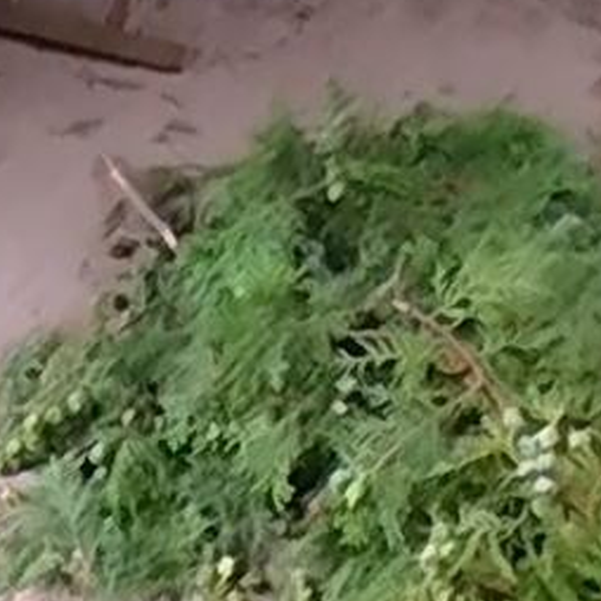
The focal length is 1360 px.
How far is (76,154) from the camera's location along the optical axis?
1272 mm

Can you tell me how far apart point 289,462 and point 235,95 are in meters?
0.592

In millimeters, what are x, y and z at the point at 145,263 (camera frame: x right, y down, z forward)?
(-133, -32, 1161)

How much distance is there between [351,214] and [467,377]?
7.90 inches

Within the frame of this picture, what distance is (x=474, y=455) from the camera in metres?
0.816

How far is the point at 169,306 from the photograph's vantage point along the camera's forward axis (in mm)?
1069

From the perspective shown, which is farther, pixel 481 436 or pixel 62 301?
pixel 62 301

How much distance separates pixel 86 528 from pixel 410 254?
0.304m

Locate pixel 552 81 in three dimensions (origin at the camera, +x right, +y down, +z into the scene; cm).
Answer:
(24.5, -21.4, 133.4)

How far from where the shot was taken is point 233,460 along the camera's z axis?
94.5cm

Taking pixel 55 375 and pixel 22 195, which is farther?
pixel 22 195

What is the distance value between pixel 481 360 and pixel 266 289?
0.161m

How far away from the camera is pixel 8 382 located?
107.3 cm

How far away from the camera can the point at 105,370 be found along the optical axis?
40.46 inches

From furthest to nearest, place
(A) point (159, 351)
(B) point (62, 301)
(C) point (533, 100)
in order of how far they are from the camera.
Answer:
(C) point (533, 100), (B) point (62, 301), (A) point (159, 351)

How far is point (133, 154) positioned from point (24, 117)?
0.126 meters

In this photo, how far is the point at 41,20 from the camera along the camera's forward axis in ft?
4.719

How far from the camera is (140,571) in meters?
0.943

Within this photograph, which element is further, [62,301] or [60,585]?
[62,301]

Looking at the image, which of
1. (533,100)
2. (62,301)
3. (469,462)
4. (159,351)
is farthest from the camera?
(533,100)

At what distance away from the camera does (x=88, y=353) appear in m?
1.042

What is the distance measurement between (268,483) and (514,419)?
7.62 inches

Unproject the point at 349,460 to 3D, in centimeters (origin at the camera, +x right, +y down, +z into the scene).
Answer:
(3.0, 10.0, 85.9)
